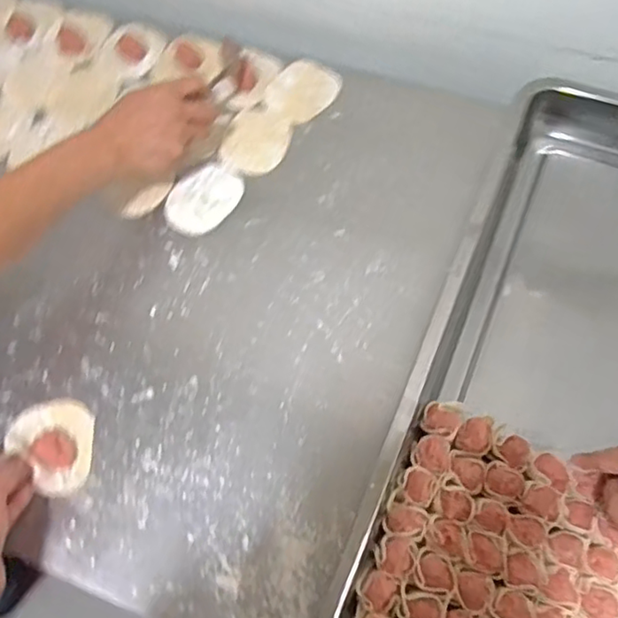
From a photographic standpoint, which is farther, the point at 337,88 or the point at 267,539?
the point at 337,88

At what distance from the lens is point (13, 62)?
0.748m

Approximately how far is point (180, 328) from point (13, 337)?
16.5cm

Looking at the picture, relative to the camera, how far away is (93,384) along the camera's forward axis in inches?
22.62

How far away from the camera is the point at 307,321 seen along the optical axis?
0.583 m

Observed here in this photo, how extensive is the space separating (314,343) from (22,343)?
0.285 metres

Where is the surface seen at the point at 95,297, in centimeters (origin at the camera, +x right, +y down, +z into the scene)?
(-21.2, -1.1, 60.9)

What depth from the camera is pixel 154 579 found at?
1.642 feet

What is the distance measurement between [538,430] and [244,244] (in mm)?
329

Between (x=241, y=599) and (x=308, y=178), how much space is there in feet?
1.340

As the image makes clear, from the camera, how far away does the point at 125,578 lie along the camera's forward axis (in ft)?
1.651

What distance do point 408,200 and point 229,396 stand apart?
26.8 centimetres

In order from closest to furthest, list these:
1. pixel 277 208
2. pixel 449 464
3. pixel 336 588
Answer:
pixel 336 588 < pixel 449 464 < pixel 277 208

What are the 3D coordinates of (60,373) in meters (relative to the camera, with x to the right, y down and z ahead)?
(-0.235, 0.061, 0.582)

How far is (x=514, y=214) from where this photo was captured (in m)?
0.625

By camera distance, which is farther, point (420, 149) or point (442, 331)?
point (420, 149)

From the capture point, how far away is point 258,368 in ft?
1.866

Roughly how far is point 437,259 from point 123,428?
0.337 meters

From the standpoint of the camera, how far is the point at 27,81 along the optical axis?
2.412ft

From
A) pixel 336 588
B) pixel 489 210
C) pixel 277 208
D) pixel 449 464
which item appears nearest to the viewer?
pixel 336 588

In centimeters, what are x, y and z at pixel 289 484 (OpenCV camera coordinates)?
(-1.6, 15.0, 52.6)

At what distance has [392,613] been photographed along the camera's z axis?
0.457 m

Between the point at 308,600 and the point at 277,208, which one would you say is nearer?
the point at 308,600
